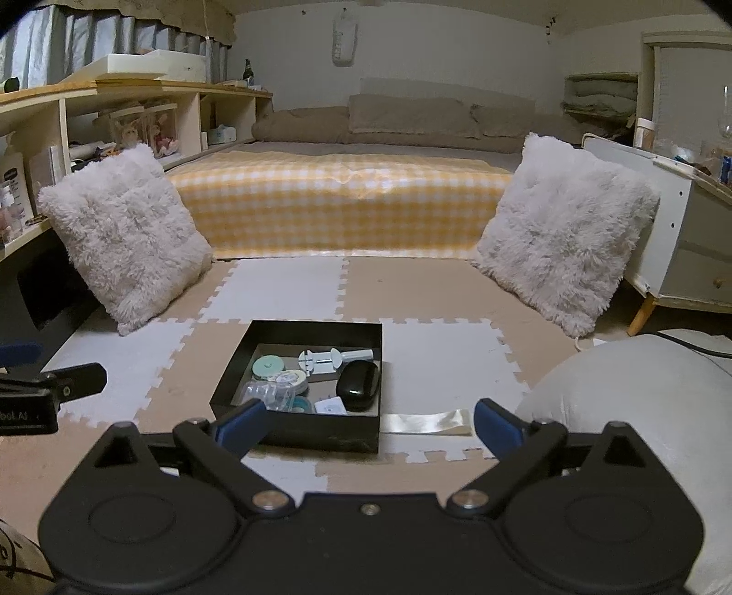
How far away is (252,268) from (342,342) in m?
0.423

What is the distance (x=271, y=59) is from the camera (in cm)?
163.2

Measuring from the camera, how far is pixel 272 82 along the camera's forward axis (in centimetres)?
172.0

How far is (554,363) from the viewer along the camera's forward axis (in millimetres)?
515

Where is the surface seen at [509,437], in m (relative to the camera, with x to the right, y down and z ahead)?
(0.043, 0.039, 0.099)

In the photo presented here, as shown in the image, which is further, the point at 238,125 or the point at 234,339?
the point at 238,125

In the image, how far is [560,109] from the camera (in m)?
1.797

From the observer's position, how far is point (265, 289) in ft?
2.334

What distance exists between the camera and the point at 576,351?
0.537 meters

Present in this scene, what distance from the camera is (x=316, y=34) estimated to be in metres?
1.556

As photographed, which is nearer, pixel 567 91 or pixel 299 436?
pixel 299 436

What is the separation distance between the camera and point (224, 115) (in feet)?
4.915

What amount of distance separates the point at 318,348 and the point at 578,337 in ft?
1.601

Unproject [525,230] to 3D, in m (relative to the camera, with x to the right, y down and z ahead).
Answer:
(0.311, -0.178, 0.641)

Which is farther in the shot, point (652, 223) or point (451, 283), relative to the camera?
point (451, 283)

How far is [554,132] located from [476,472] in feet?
6.937

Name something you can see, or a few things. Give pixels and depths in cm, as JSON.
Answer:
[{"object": "yellow checked mattress", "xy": [339, 202], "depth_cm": 75.2}, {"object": "black open box", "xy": [362, 332], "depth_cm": 49.6}, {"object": "patterned round tin", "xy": [289, 379], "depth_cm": 44.5}, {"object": "black glossy case", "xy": [358, 386], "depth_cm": 43.4}, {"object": "mint round tin", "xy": [268, 366], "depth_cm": 48.3}, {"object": "shiny flat wrapper", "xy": [428, 422], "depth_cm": 41.5}]

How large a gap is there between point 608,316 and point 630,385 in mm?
467
